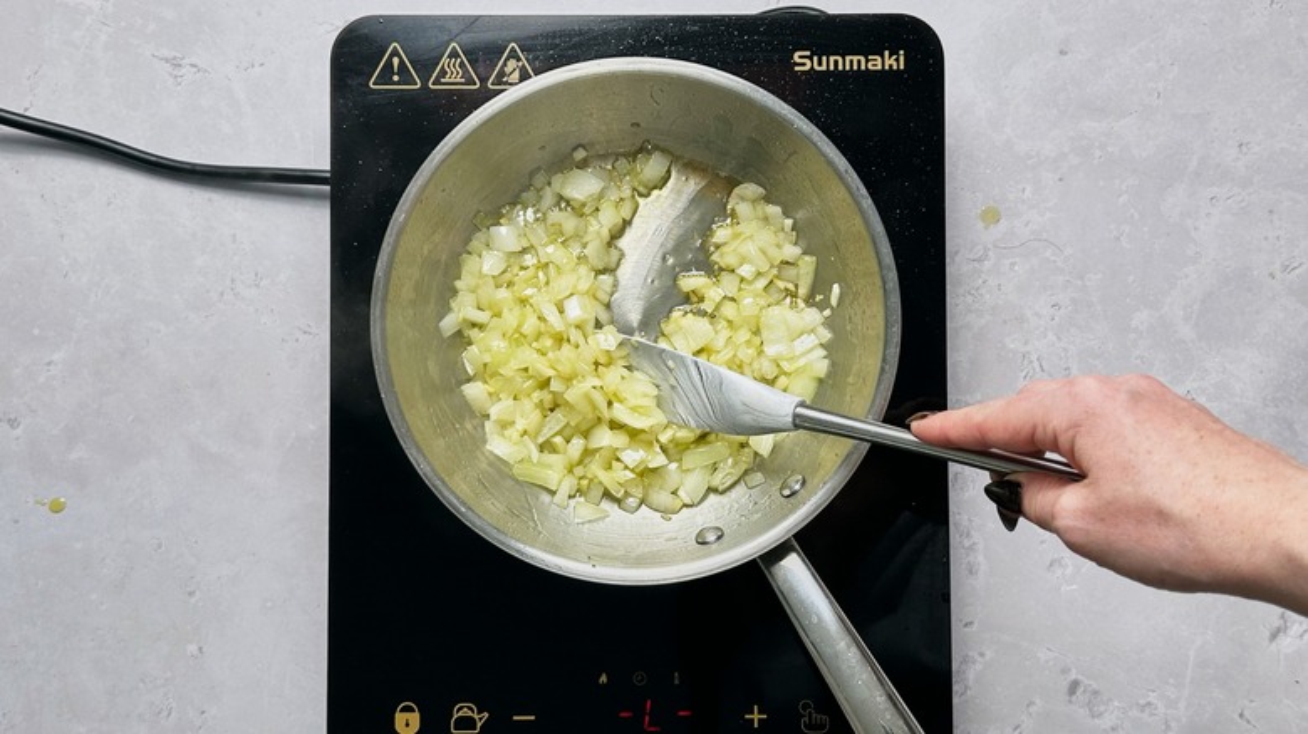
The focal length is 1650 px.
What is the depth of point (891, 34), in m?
0.74
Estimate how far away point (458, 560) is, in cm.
74.6
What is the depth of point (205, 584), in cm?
78.0
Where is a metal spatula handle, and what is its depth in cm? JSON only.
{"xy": [924, 449], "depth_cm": 61.8}
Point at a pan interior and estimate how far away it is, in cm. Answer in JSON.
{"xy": [629, 124], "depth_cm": 74.1}
